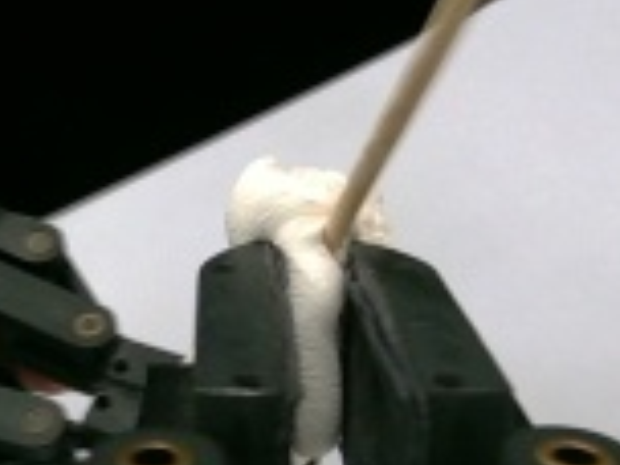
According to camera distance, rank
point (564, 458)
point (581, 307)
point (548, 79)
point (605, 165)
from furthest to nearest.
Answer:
point (548, 79), point (605, 165), point (581, 307), point (564, 458)

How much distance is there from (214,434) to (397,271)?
35 millimetres

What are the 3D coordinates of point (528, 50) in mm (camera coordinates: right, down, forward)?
(105, -88, 446)

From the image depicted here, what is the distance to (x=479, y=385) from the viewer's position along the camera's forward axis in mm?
78

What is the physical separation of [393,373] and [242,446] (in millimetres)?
16

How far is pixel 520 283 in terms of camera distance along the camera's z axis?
0.32m

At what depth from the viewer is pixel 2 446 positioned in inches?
5.75

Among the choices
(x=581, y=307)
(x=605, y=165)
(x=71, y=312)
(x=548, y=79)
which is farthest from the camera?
(x=548, y=79)

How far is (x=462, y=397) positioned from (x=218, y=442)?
2.1cm

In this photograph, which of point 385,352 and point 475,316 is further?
point 475,316

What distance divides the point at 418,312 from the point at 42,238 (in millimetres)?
103

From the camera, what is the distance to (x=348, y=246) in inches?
4.67

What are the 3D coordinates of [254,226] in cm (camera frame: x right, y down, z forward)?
(-0.9, -0.1, 13.7)

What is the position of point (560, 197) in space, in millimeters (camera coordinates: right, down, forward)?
(94, -13, 347)

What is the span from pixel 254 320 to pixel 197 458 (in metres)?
0.02

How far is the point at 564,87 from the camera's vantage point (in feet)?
1.34

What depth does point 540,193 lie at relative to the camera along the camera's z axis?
354 mm

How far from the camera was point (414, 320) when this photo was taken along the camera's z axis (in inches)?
3.51

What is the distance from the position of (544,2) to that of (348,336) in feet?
1.37

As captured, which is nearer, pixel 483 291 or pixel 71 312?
pixel 71 312

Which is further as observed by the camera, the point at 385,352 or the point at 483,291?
the point at 483,291

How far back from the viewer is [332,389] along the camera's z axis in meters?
0.10

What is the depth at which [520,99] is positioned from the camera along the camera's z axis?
1.350ft
